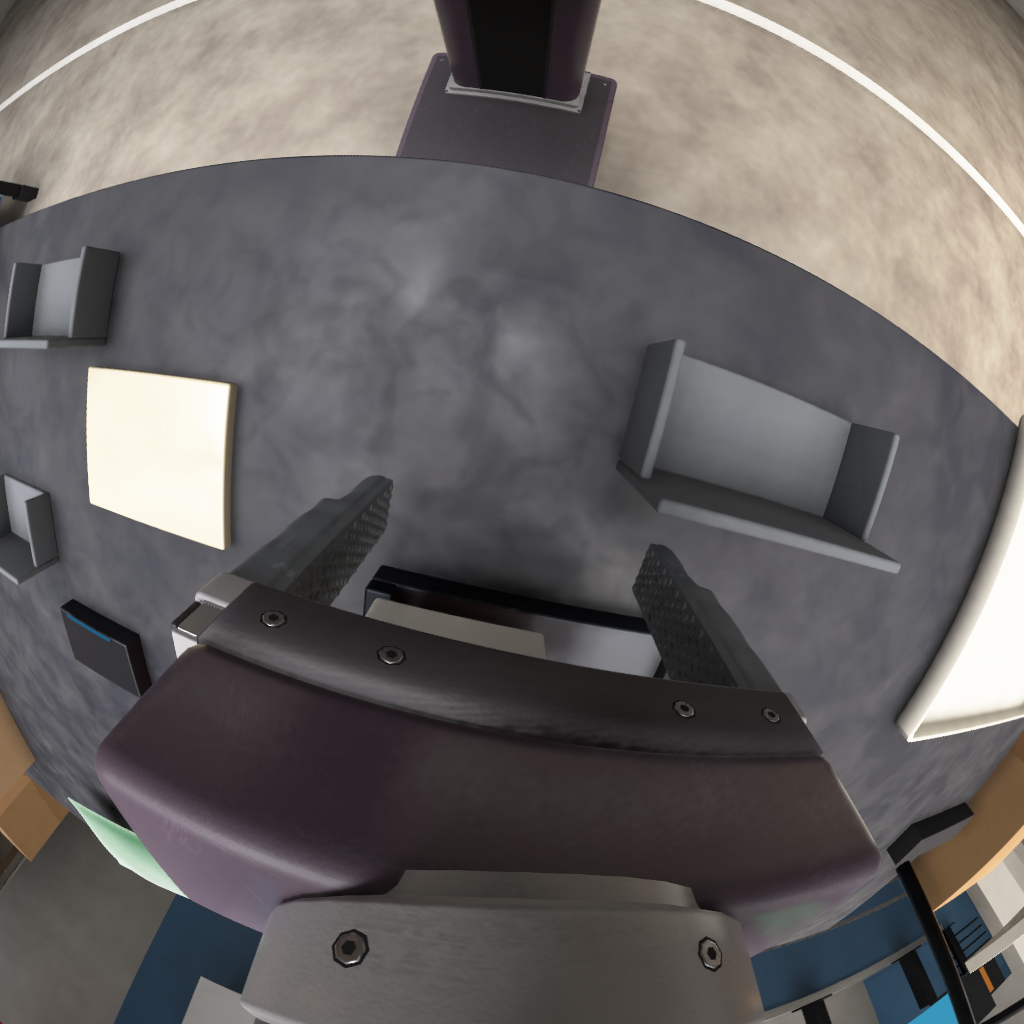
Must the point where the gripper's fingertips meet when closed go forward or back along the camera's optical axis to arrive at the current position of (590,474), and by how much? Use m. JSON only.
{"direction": "forward", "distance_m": 0.037}

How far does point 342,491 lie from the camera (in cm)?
22.7

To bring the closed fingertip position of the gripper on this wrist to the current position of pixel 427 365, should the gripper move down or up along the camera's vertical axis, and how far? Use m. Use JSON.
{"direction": "up", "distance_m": 0.082}

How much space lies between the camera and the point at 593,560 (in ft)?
0.776

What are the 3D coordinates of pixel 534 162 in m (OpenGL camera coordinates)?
(0.042, 0.659, -0.659)

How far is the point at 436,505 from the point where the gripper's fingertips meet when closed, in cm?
6.2

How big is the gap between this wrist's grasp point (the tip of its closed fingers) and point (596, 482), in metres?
0.061

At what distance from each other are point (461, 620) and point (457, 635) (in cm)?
1.3

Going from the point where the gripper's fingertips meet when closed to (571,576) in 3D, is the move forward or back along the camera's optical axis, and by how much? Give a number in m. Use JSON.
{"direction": "forward", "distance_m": 0.054}

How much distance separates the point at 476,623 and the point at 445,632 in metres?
0.018

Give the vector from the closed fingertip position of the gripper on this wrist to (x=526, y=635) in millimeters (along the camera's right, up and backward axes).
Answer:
(4, -45, -10)

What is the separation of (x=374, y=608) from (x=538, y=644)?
0.074 meters

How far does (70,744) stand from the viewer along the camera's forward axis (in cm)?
34.5

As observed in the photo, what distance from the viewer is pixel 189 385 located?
199mm

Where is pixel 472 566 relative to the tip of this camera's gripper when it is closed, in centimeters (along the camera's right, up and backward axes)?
(-2.4, -1.9, -5.3)

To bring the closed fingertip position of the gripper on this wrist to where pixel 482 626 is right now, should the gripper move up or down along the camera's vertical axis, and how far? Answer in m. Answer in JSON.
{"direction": "down", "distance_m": 0.041}

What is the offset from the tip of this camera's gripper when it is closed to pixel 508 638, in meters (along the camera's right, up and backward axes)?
(-0.004, -0.045, -0.005)

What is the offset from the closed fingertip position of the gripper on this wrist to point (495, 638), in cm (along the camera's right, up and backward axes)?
(-1.0, -4.4, -0.2)

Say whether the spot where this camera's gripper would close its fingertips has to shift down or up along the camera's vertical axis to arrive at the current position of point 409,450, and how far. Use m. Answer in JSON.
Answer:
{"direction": "up", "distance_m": 0.042}

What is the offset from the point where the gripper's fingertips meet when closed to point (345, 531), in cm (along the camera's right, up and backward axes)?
(-5.3, 0.5, 5.8)
